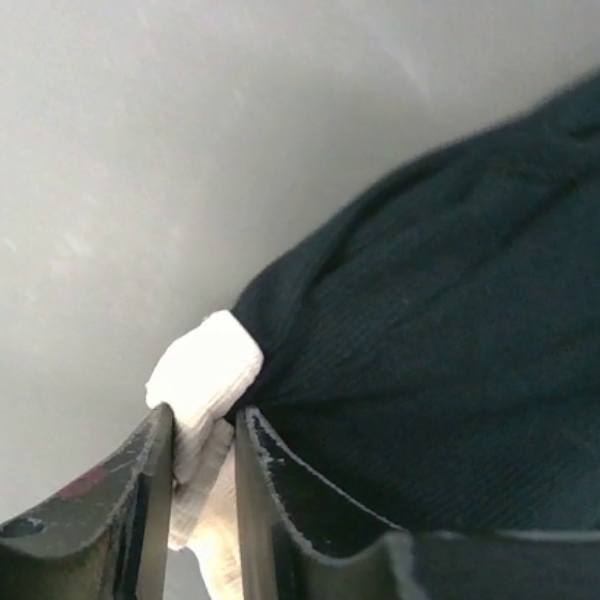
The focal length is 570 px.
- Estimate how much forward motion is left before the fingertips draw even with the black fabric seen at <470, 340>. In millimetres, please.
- 9 millimetres
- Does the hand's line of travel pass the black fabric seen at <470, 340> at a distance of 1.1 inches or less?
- no
